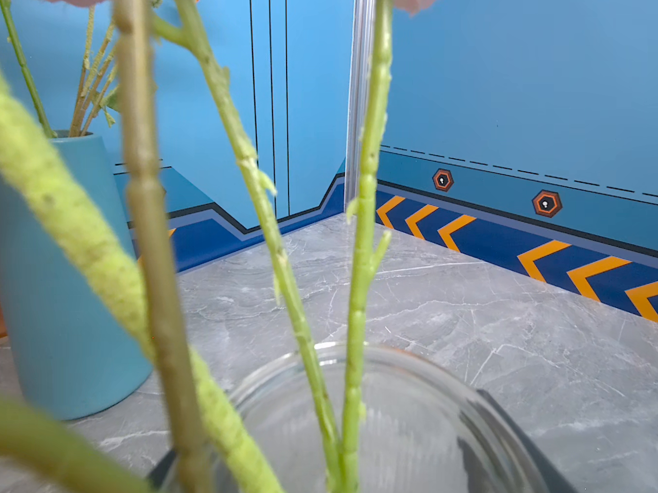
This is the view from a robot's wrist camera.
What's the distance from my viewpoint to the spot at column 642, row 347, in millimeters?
around 389 mm
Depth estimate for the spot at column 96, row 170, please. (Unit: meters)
around 0.263 m
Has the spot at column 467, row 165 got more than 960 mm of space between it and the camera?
no
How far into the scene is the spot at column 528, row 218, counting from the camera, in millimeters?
around 573 mm
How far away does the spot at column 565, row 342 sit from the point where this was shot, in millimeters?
around 396 mm
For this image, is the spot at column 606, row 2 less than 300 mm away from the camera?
no
